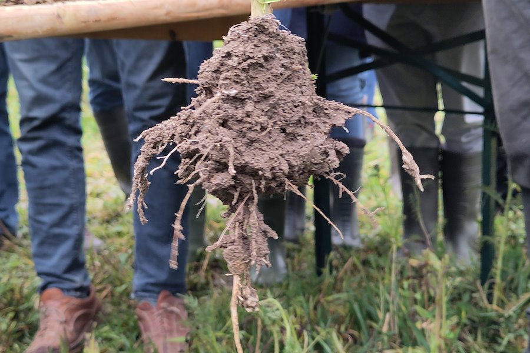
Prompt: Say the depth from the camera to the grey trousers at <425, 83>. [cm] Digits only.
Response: 237

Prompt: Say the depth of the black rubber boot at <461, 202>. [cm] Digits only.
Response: 236

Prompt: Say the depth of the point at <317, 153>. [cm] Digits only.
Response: 138

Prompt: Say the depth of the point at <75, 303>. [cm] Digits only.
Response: 198

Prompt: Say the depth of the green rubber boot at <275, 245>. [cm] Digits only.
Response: 237

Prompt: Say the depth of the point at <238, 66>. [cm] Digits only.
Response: 138

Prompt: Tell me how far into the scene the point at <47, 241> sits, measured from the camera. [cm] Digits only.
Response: 197

